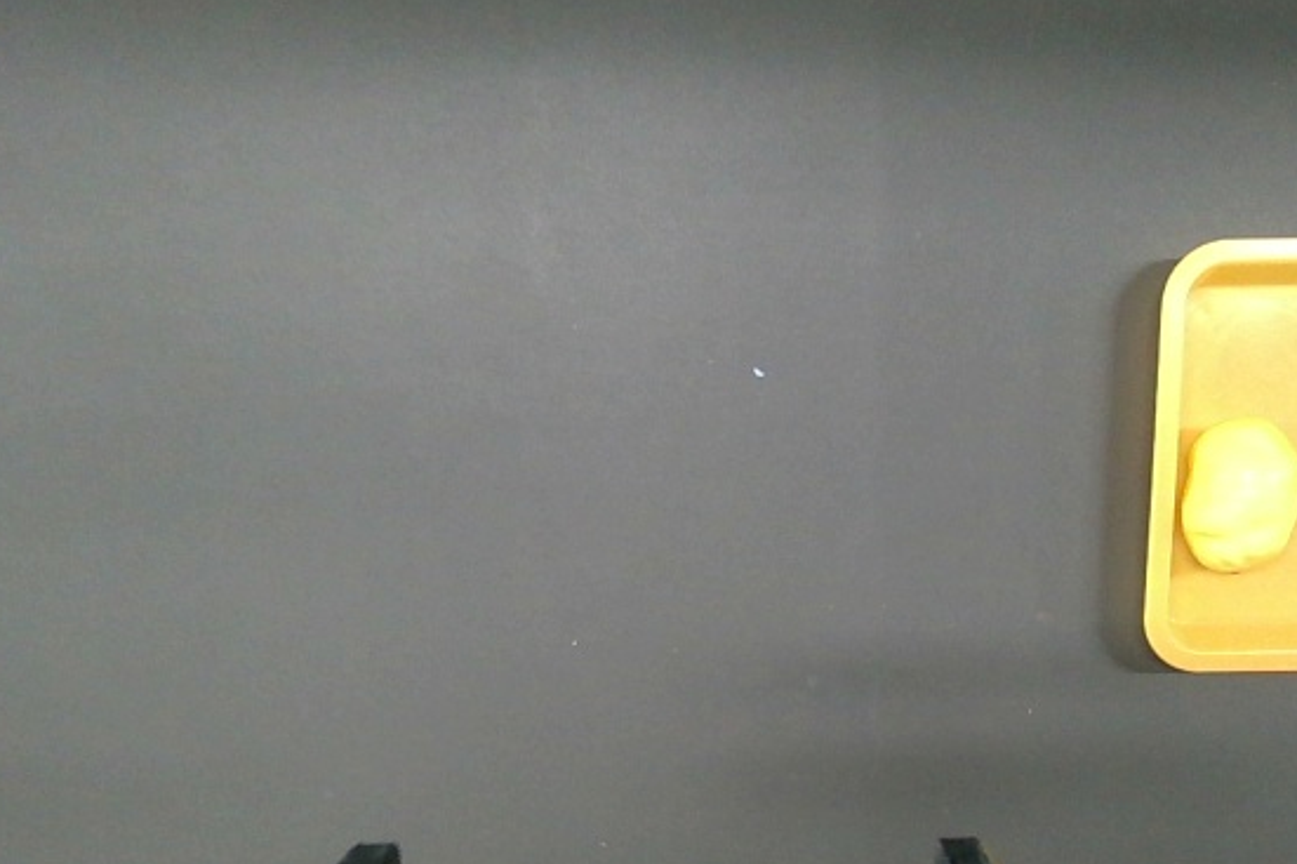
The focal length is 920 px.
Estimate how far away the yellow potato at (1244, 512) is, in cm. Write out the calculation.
Physical size ≈ 9.0 cm
Edges: (1244, 417), (1244, 568)
Size in the image = 568 - 417 = 151 px
Distance from the camera = focal length · physical size / size in the image = 920 · 9.0 / 151 = 54.8 cm
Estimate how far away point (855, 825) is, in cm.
62.7
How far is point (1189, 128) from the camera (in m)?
0.548
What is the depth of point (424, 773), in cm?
62.9
